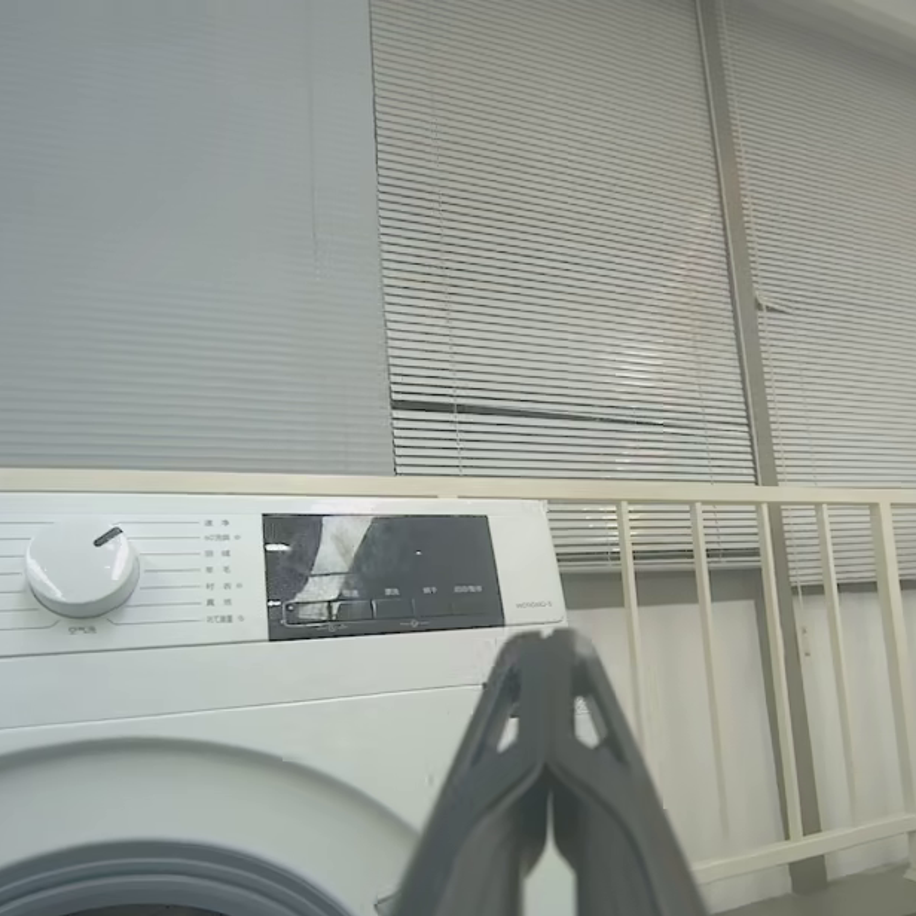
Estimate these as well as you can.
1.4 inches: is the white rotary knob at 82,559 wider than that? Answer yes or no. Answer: yes
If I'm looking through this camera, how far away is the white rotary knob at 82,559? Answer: 15.5 inches
